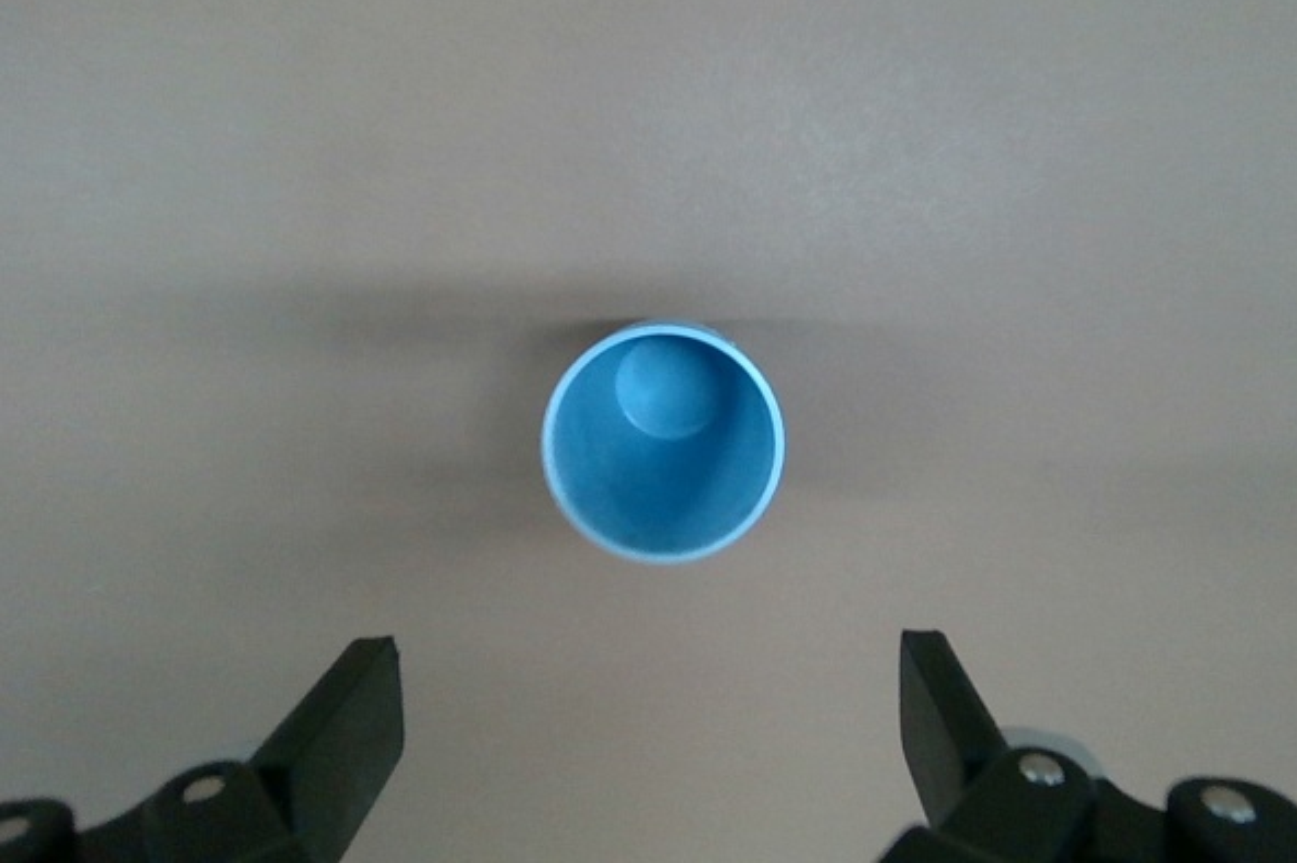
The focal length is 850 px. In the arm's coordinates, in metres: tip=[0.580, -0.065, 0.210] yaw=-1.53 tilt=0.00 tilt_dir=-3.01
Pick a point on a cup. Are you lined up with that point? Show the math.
Cup: at (662, 443)
Going straight down, the gripper lands at: (677, 419)
Error right in the picture ≈ -0.006 m
Error up in the picture ≈ -0.009 m
Picture right, in the arm's axes = (cos(yaw), sin(yaw)) = (cos(-1.53), sin(-1.53)) = (0.041, -0.999)
Picture up, in the arm's axes = (-sin(yaw), cos(yaw)) = (0.999, 0.041)
Move = error right · picture right + error up · picture up = -0.006 · (0.041, -0.999) + (-0.009) · (0.999, 0.041) = (-0.009, 0.006) m
Goal = tip + move = (0.580, -0.065) + (-0.009, 0.006) = (0.571, -0.059) m
Distance to move = √((-0.009)² + 0.006²) = 0.011 m
Lined up (within 0.02 m)? 0.011 < 0.02, so yes
